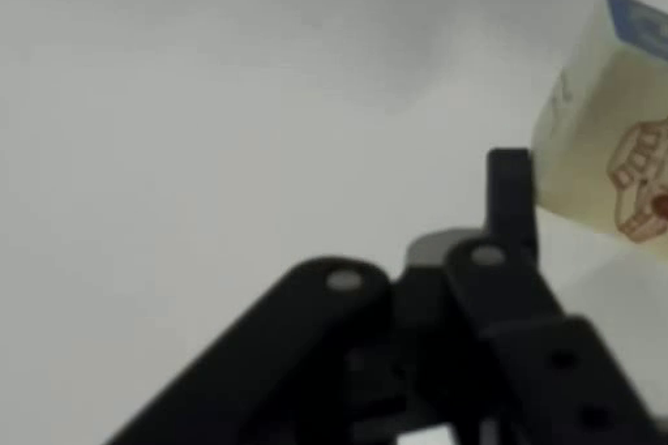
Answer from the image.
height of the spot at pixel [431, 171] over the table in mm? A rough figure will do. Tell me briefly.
Its height is 0mm.

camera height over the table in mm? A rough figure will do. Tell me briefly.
It's 184mm up.

